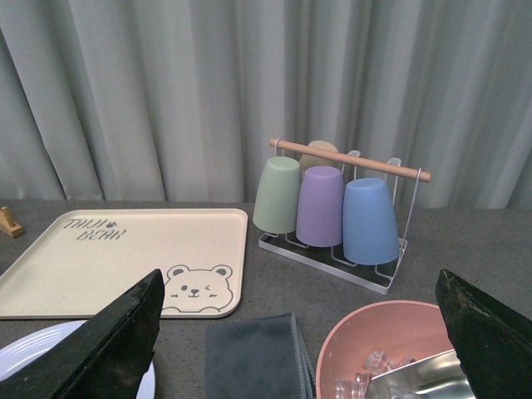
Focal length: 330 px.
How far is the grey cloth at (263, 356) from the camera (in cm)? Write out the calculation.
Actual size ≈ 12.2 cm
Edges: (206, 356), (307, 356)
Apparent size = 307 − 206 = 101 px
Depth = focal length × actual size / apparent size = 330 × 12.2 / 101 = 39.9 cm
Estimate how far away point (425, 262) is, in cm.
54.9
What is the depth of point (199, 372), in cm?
38.5
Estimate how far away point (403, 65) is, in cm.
58.6
